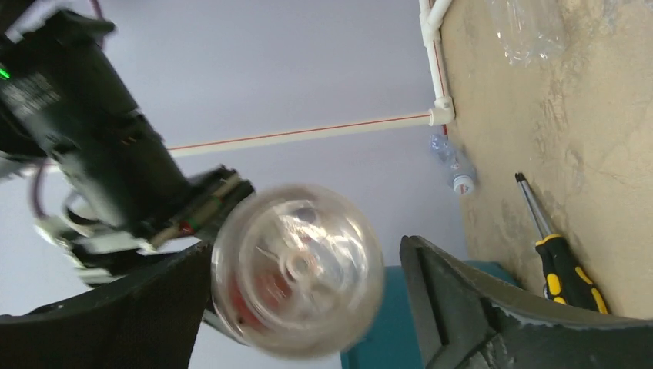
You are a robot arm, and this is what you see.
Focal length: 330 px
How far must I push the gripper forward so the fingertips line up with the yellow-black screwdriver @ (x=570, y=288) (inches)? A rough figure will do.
Approx. 3 inches.

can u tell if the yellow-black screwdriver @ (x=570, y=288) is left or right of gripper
Right.

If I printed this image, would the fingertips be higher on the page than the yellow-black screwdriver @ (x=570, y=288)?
Yes.

